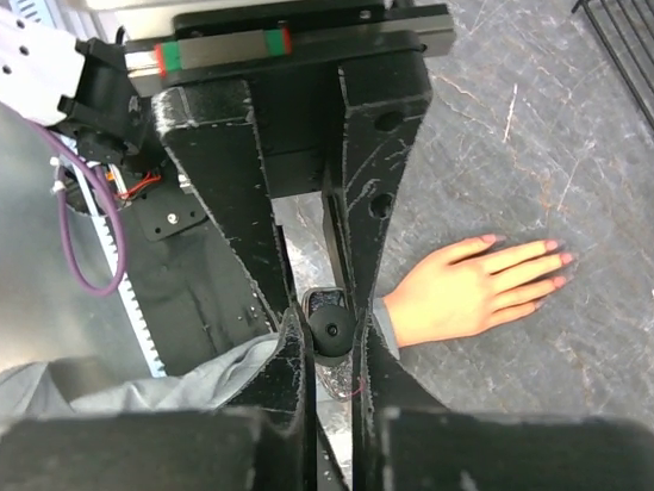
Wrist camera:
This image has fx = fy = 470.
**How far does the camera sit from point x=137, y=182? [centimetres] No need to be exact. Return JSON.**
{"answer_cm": 49}

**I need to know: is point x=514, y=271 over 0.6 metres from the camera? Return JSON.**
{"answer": false}

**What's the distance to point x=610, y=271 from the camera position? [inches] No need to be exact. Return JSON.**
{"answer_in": 18}

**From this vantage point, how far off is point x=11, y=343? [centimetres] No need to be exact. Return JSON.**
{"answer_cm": 48}

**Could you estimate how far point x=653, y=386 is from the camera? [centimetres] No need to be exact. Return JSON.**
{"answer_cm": 43}

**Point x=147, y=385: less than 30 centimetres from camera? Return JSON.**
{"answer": false}

